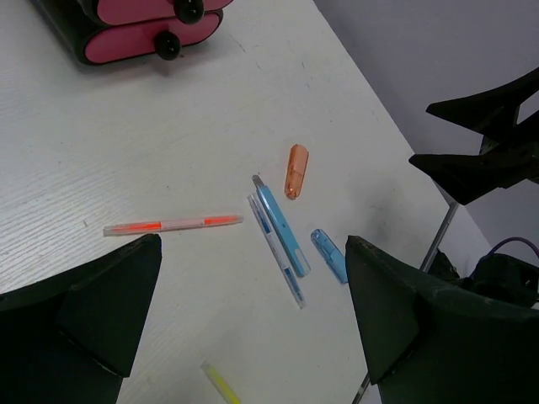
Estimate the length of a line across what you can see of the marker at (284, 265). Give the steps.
Real size ≈ 15.3 cm
Opposite edges: (251, 194), (304, 306)
Size in pixels = √((304 − 251)² + (306 − 194)²) = 124 px
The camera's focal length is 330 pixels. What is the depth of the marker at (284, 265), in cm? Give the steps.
Depth = focal length × real size / size in pixels = 330 × 15.3 / 124 = 40.7 cm
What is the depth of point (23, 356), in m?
0.067
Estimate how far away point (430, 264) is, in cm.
58.8
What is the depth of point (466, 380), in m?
0.063
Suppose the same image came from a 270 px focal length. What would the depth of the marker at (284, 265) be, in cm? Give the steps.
Depth = focal length × real size / size in pixels = 270 × 15.3 / 124 = 33.3 cm
